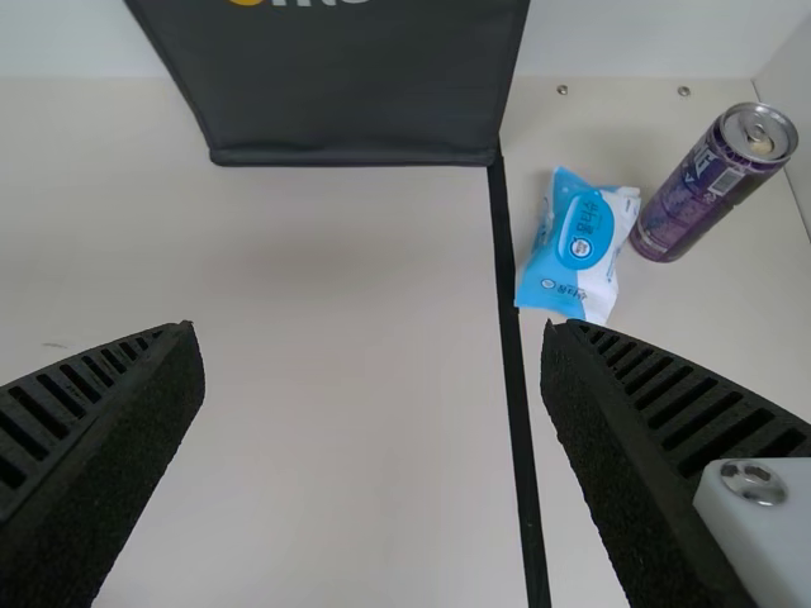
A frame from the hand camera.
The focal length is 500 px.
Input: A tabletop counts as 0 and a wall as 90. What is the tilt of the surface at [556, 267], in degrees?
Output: 30°
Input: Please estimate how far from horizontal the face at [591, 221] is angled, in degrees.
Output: 5°
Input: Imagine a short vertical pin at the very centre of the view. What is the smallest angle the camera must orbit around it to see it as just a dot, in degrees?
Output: 23°
